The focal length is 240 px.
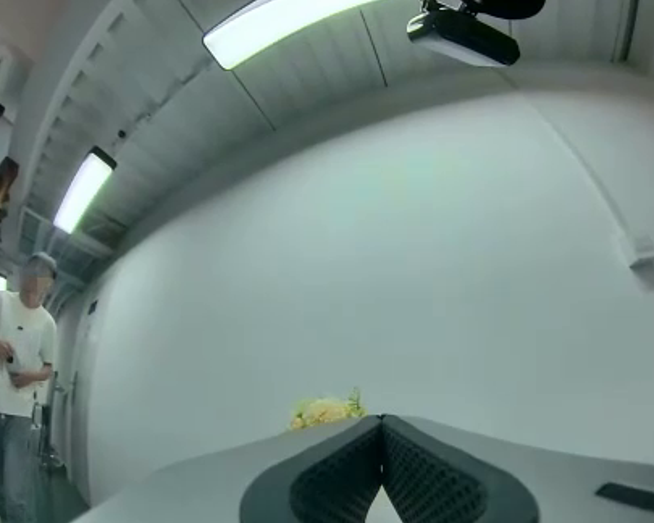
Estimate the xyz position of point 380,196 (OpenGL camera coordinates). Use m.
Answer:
(0.177, 0.229, -0.821)

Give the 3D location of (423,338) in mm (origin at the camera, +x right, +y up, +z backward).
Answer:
(228, -182, -526)

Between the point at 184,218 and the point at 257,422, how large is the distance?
1.451 m

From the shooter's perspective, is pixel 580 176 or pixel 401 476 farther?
pixel 580 176

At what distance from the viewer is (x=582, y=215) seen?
17.55 inches

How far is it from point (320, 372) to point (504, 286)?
0.530 m

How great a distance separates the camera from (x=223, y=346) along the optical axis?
33.79 inches

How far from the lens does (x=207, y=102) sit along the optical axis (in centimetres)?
141.1

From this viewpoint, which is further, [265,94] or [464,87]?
[265,94]

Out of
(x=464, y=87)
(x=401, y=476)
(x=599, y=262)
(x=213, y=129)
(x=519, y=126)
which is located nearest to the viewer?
(x=401, y=476)

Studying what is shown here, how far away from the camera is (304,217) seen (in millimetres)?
958

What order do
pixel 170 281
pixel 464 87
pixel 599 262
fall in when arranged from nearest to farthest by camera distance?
1. pixel 599 262
2. pixel 464 87
3. pixel 170 281

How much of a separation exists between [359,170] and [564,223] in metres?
0.732

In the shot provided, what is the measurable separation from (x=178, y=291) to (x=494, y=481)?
1442mm

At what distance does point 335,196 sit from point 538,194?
27.27 inches

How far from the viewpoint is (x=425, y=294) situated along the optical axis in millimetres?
576

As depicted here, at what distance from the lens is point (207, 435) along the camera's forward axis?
720 millimetres

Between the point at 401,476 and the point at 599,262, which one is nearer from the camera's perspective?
the point at 401,476

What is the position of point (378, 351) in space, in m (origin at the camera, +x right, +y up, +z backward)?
(0.125, -0.224, -0.568)

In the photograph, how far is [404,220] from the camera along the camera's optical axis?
0.722 meters

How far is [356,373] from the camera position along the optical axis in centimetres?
56.9

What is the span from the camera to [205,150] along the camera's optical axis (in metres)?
1.725

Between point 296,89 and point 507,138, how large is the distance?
3.896 ft
